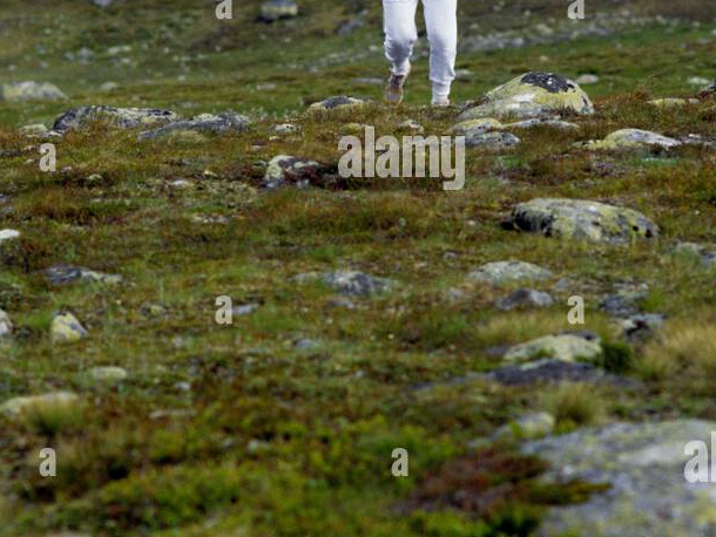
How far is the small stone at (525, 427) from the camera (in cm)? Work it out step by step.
Opposite edges: (495, 433), (556, 425)
True size ~ 36.9 cm
Apparent size = sqrt((556 - 495)**2 + (433 - 425)**2) = 62 px
Focal length ~ 1210 px
Depth = focal length * true size / apparent size = 1210 * 36.9 / 62 = 720.1 cm
